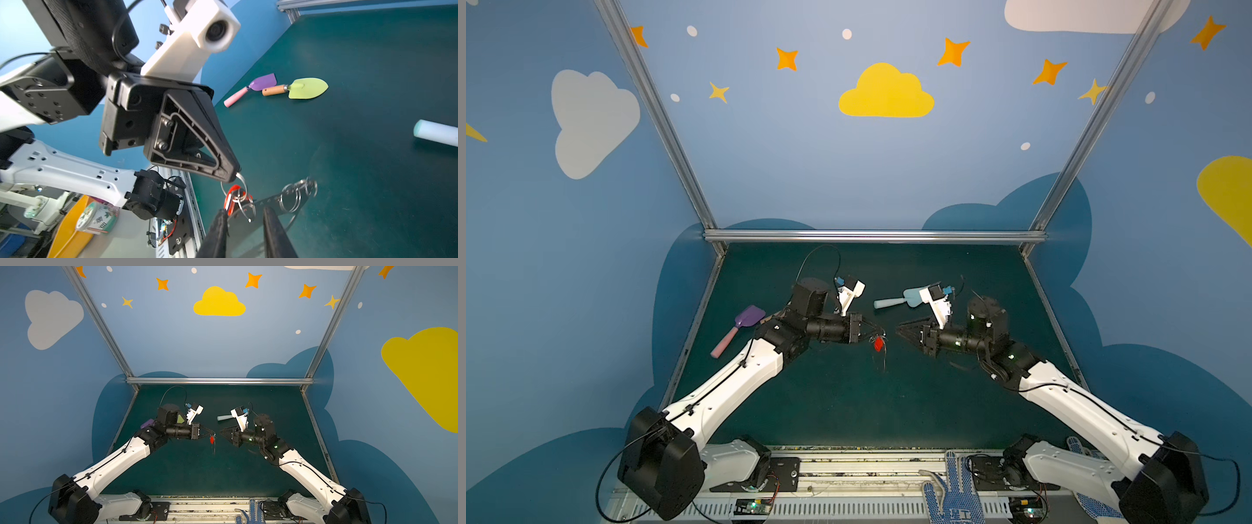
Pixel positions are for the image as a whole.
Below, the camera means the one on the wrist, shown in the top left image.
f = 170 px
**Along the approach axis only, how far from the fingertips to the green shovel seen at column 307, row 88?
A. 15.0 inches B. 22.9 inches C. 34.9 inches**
A

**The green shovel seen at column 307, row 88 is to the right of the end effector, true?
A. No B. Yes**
B

